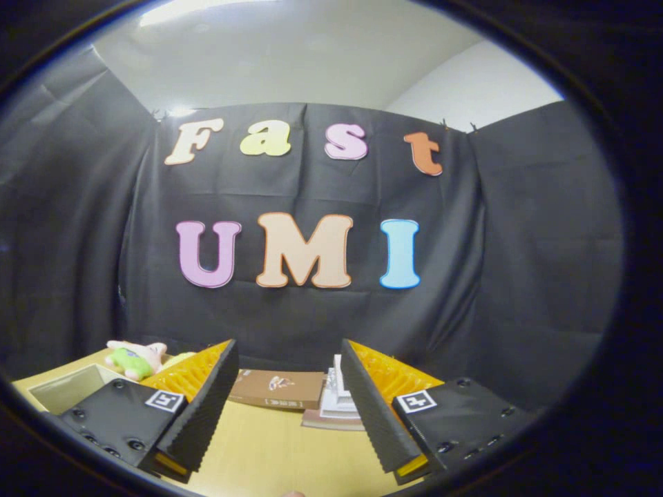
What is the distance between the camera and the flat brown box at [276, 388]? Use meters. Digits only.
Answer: 0.478
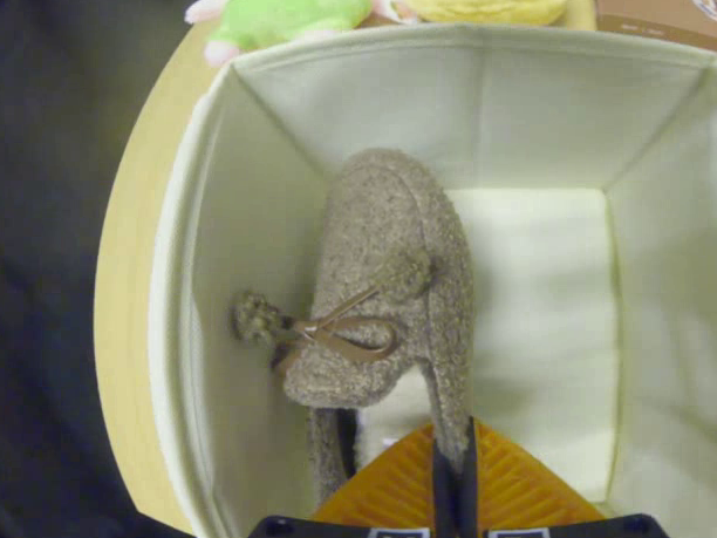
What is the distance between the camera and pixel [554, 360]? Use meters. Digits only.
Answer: 0.208
